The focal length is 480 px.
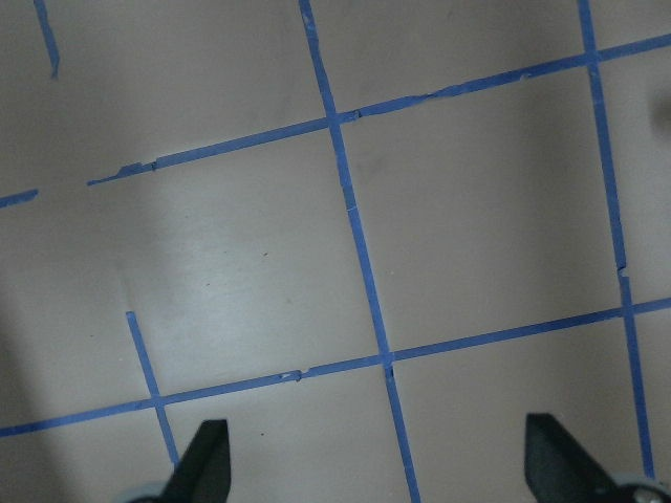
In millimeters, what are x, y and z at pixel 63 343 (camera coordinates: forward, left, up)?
(509, 293, -100)

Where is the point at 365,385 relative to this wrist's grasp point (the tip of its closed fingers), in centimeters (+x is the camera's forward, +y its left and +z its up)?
(34.1, -1.4, -8.1)

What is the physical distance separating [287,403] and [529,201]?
0.318 metres

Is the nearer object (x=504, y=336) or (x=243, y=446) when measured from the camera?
(x=504, y=336)

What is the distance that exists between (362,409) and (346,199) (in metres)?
0.219

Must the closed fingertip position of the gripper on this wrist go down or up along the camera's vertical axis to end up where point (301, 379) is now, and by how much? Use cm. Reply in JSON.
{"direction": "down", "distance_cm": 7.7}

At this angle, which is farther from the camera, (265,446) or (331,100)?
(265,446)

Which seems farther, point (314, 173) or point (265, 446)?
point (265, 446)

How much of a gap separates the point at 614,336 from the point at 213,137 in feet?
1.438

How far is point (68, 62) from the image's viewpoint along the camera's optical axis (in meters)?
0.460

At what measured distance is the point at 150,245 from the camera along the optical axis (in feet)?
1.596

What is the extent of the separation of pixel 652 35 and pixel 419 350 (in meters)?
0.360

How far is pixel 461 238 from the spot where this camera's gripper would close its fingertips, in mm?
334

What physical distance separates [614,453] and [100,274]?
1.842 feet

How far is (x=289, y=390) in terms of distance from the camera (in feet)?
1.659

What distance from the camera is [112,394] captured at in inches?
20.35

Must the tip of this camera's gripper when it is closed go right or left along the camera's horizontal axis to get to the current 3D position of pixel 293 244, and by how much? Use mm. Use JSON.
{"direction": "left", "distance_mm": 59}

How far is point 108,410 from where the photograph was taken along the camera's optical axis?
1.708 ft

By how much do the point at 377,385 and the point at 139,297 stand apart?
0.260m

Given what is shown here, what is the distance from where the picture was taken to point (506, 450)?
1.656ft

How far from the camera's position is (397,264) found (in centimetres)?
47.7

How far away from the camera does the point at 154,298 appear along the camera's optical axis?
1.626ft

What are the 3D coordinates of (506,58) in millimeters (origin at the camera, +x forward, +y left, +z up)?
(439, -150, 172)

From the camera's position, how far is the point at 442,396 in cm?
49.8

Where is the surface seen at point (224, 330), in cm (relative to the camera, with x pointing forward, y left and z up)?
(49.8, 12.0, -8.5)
